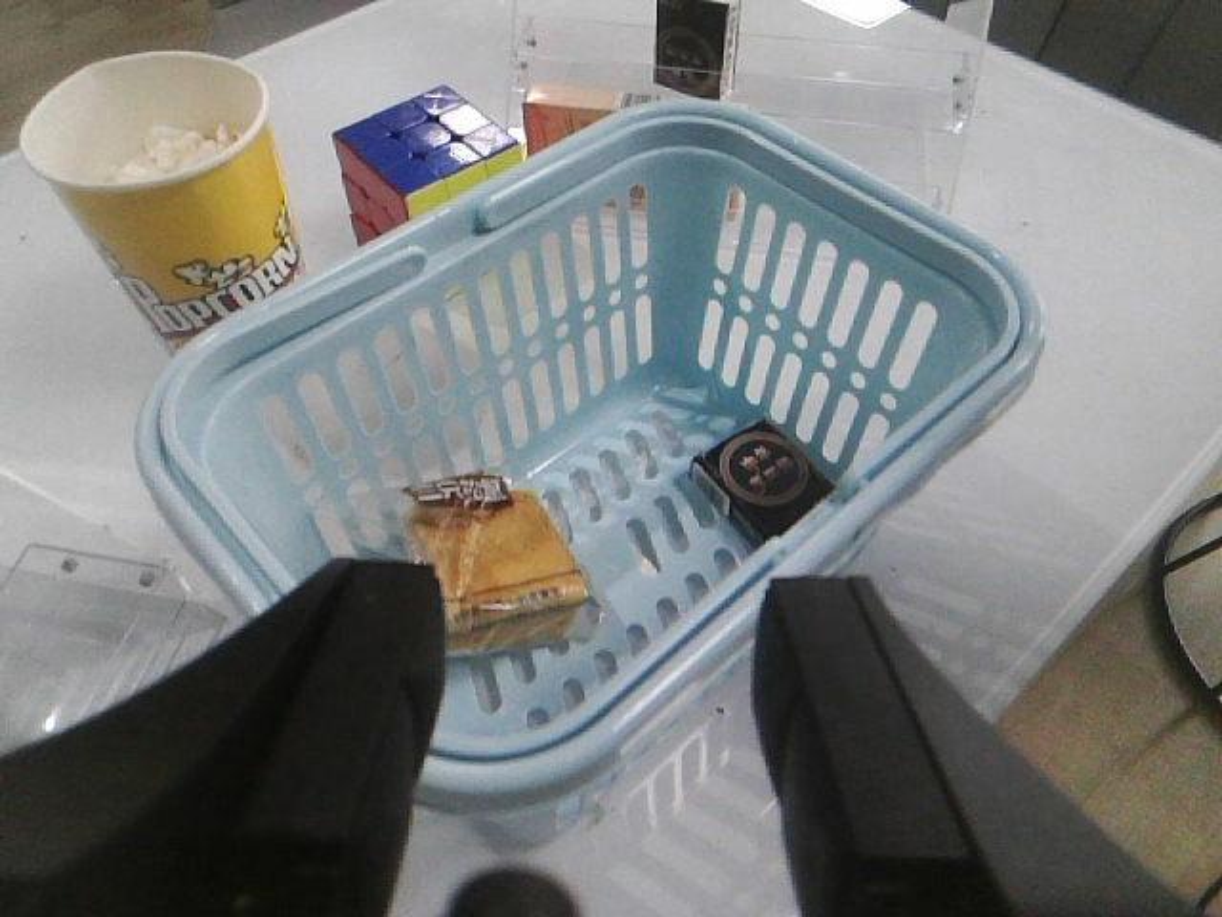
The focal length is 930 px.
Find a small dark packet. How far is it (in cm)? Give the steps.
Pixel: (760, 482)
Edges: (722, 512), (796, 443)
Span in the image = sqrt((796 - 722)**2 + (512 - 443)**2) = 101 px
True span ~ 5.7 cm
Distance from the camera = focal length * true span / span in the image = 930 * 5.7 / 101 = 52.5 cm
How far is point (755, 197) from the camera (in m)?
0.462
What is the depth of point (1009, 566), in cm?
51.2
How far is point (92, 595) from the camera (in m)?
0.504
